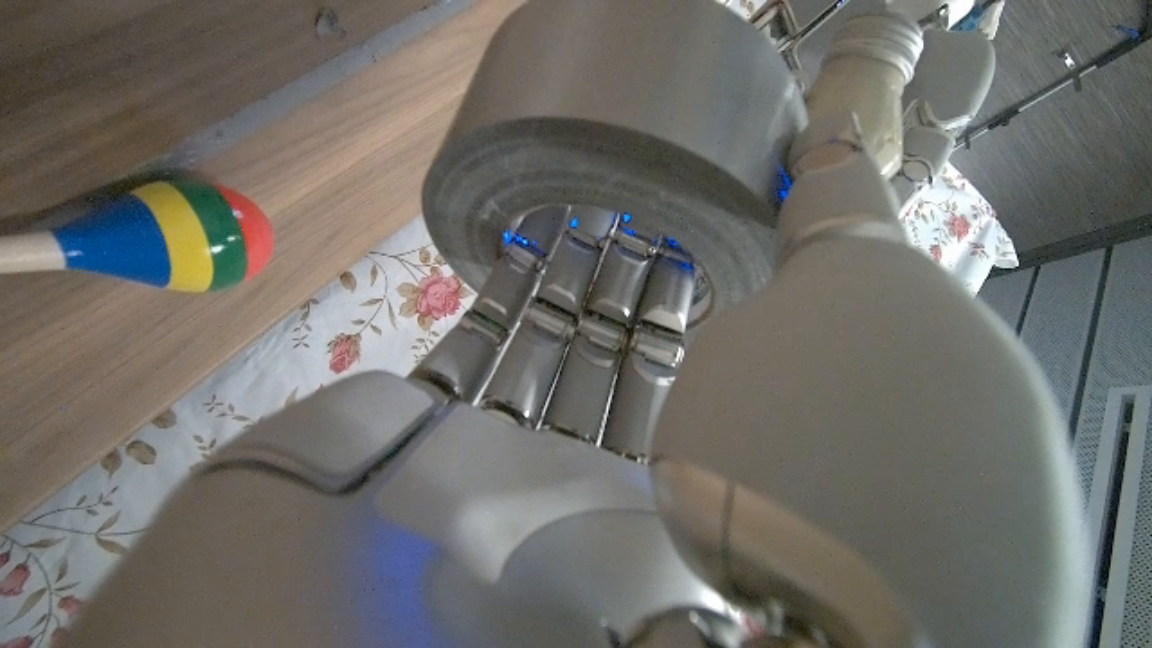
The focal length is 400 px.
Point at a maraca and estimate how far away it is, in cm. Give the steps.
Location: (135, 238)
Opposite edges: (133, 280), (143, 178)
Apparent size = √((143 − 133)² + (280 − 178)²) = 102 px
True size ≈ 5.0 cm
Depth = focal length × true size / apparent size = 400 × 5.0 / 102 = 19.6 cm
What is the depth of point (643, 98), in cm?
8.2
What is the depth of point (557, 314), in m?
0.115
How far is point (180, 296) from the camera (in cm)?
30.0
